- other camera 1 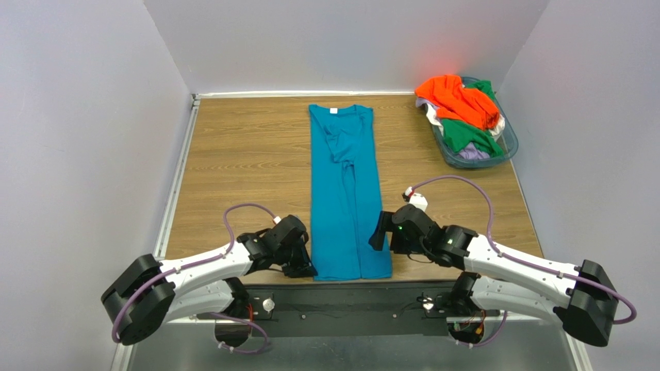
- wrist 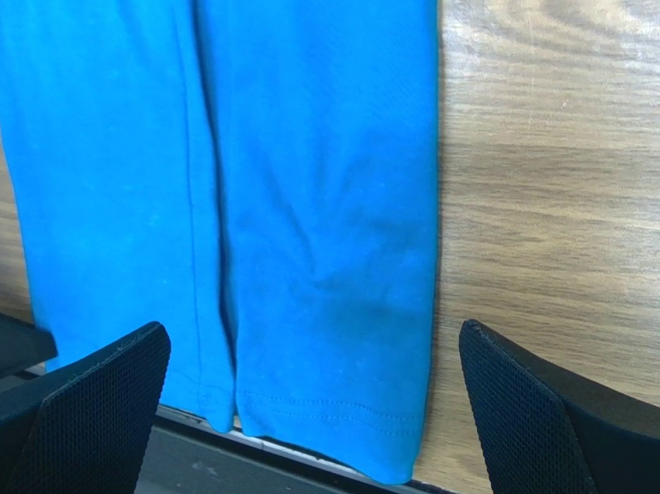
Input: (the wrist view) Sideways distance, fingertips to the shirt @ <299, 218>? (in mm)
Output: Left: 8 mm
